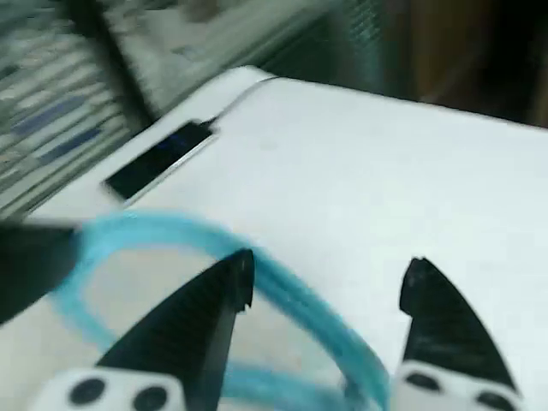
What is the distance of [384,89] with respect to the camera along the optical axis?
3.467ft

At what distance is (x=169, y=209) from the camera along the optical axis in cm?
47.9

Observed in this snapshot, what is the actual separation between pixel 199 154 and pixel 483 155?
1.123ft

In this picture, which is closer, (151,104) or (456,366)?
(456,366)

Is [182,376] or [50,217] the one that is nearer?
[182,376]

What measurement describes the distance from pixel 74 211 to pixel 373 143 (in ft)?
1.317

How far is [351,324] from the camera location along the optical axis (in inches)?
12.52

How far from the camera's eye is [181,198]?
48.6 centimetres

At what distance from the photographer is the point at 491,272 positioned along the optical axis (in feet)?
1.021

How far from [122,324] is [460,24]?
1.219 metres

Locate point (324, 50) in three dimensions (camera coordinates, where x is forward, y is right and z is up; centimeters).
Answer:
(85.3, 12.0, 32.6)

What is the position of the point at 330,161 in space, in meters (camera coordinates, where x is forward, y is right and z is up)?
(0.452, 0.071, 0.045)

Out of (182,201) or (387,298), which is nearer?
(387,298)

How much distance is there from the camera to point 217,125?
0.567 m

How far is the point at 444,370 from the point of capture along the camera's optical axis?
7.9cm

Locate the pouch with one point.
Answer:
(170, 232)

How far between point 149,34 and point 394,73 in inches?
27.24

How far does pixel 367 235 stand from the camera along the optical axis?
1.213 ft
